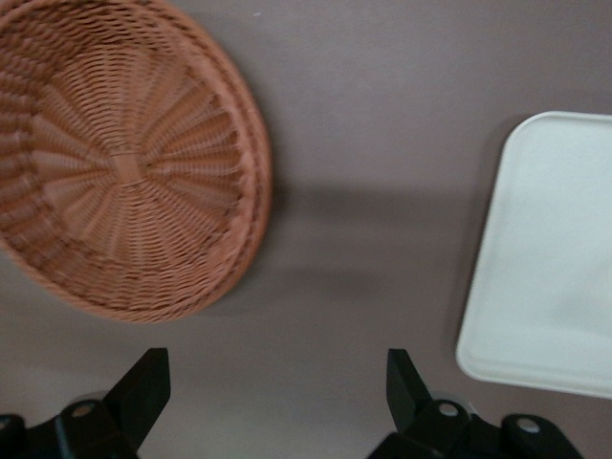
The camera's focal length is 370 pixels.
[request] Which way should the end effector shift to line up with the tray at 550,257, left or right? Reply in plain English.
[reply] To reach the tray at 550,257, the hand has to go right.
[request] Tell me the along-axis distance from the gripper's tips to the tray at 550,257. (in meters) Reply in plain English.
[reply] The axial distance from the jaws to the tray at 550,257 is 0.185 m.
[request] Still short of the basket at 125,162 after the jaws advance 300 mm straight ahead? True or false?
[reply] false
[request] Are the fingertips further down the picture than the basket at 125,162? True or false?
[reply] True.
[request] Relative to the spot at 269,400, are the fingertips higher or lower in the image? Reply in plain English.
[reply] The fingertips are higher in the image.
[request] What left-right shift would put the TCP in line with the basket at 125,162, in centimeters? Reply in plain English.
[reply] The side-to-side move that centers the gripper on the basket at 125,162 is 16.4 cm to the left.
